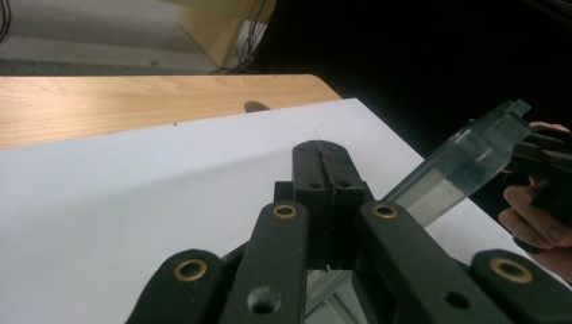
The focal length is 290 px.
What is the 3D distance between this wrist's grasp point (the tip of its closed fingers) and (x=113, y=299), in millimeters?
135

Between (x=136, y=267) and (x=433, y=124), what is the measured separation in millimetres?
923

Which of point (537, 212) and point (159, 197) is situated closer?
point (159, 197)

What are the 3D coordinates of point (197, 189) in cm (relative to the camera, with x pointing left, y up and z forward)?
(7.2, -2.2, 23.8)

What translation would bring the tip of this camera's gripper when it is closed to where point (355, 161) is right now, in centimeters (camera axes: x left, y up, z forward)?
(-8.4, 0.3, 28.4)

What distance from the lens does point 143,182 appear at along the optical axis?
21.8 centimetres

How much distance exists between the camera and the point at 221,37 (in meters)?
1.750

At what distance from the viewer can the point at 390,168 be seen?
0.432 m

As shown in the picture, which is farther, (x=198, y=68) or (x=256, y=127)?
(x=198, y=68)

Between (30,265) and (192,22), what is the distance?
2.001m

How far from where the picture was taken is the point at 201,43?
1.872 m

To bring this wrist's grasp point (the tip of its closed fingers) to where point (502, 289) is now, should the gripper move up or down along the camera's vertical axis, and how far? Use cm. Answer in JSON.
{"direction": "down", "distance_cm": 2.0}

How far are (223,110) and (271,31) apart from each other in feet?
3.758

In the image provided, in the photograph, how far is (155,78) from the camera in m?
0.348

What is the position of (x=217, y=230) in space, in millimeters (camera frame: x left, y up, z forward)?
(51, -51, 220)

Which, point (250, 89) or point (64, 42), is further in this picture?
point (64, 42)

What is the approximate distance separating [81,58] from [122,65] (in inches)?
6.45

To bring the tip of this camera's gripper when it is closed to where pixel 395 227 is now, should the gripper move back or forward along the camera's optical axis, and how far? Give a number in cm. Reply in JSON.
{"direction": "back", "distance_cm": 4.7}

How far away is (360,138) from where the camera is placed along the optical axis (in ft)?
1.491

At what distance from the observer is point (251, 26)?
1661 millimetres

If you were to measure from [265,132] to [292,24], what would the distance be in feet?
3.625

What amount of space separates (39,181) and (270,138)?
8.32 inches

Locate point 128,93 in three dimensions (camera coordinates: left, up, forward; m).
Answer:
(0.166, 0.072, 0.308)

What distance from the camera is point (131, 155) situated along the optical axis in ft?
0.753

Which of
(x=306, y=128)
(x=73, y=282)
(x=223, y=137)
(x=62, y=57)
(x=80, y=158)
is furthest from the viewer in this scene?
(x=62, y=57)

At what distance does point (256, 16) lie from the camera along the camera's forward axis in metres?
1.624

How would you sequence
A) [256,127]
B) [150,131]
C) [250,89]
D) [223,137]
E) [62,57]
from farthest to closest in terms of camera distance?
[62,57] > [250,89] > [256,127] > [223,137] > [150,131]
